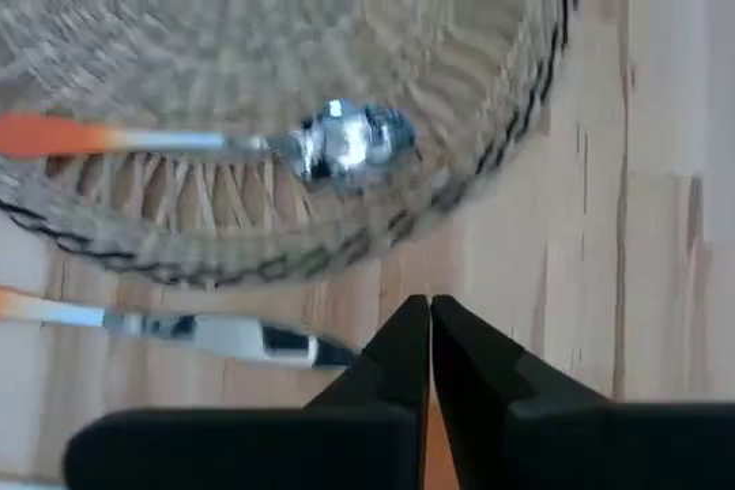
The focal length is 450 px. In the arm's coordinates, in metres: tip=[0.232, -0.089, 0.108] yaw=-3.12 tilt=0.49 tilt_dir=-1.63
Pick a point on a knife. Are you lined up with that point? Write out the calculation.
Knife: pixel (253, 339)
Going straight down, the gripper lands at: (396, 311)
Gap right in the image ≈ -0.071 m
Gap up in the image ≈ -0.014 m
Image right, in the arm's axes = (cos(yaw), sin(yaw)) = (cos(-3.12), sin(-3.12)) = (-1.000, -0.022)
Image up, in the arm's axes = (-sin(yaw), cos(yaw)) = (0.022, -1.000)
Move = gap right × image right + gap up × image up = -0.071 × (-1.000, -0.022) + (-0.014) × (0.022, -1.000) = (0.071, 0.016) m
New position = tip + move = (0.232, -0.089) + (0.071, 0.016) = (0.303, -0.073) m
Distance to move = √(0.071² + 0.016²) = 0.073 m
Lined up (within 0.02 m)? 0.073 ≥ 0.02, so no
